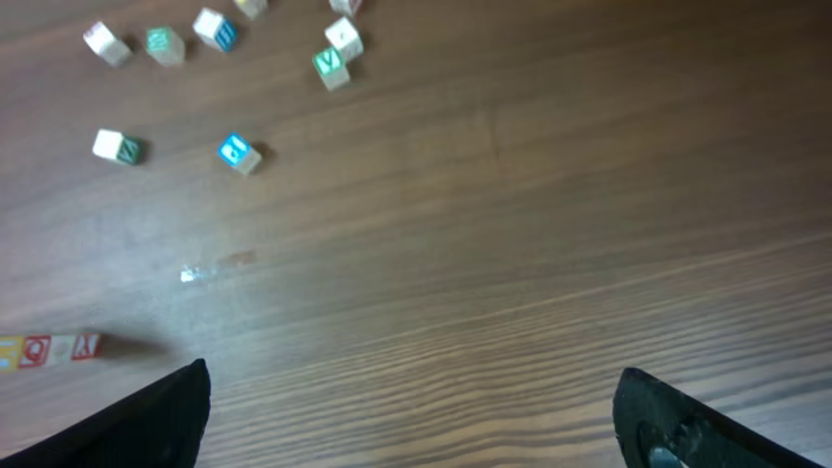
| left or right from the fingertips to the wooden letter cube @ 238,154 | left |
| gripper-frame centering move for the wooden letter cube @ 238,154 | left: 19 centimeters, down: 4 centimeters |
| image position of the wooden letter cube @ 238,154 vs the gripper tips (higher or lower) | higher |
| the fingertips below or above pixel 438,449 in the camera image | above |
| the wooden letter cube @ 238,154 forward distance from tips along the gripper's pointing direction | 38 centimeters |
